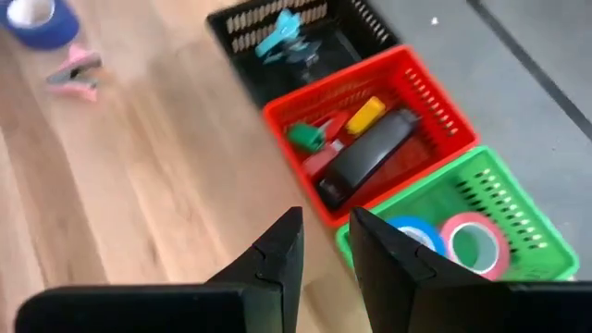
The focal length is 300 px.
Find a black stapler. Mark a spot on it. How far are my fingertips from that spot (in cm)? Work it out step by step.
Where the fingertips would meet: pixel (330, 218), depth ≈ 10.9 cm
Black stapler: pixel (369, 156), depth ≈ 23.8 cm
Forward = object depth - fingertip depth = 23.8 - 10.9 = 12.9 cm
Right of the fingertips ≈ 4.3 cm
Down from the fingertips ≈ -2.6 cm
Distance = √(forward² + right² + down²) = √(12.9² + 4.3² + (-2.6)²) = 13.8 cm
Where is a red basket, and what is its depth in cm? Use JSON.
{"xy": [435, 96], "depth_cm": 26.8}
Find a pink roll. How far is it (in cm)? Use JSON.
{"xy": [474, 242], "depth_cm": 26.3}
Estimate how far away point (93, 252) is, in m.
0.25
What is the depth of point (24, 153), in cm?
27.4
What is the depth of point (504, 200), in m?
0.25
